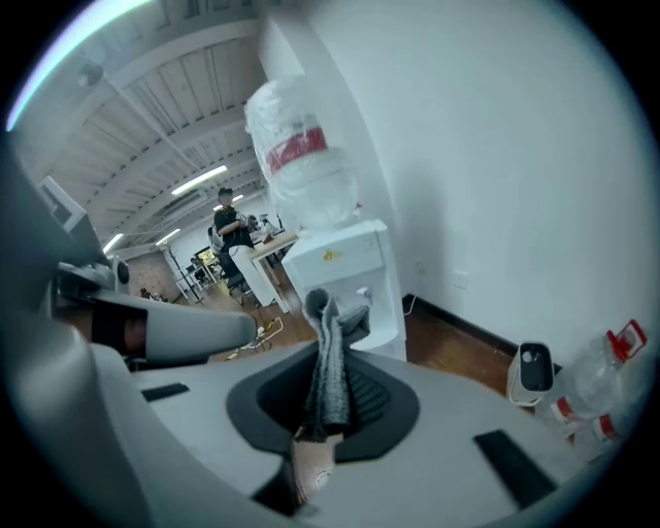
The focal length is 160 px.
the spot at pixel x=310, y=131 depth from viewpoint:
30.6 centimetres.
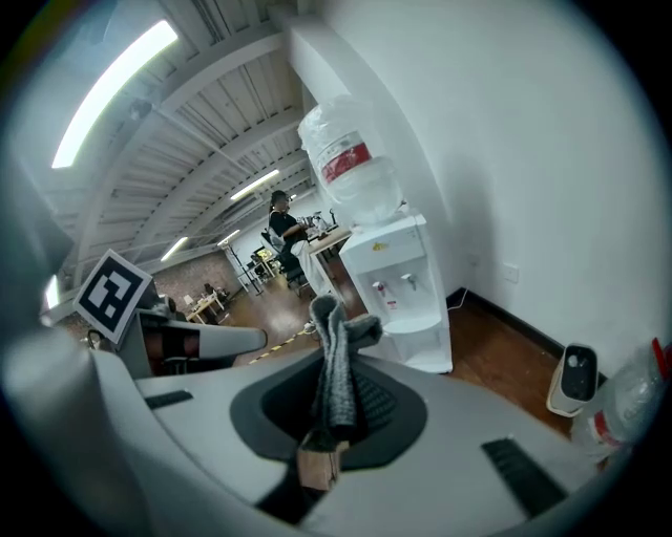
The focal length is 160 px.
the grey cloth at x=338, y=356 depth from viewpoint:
8.8 centimetres.
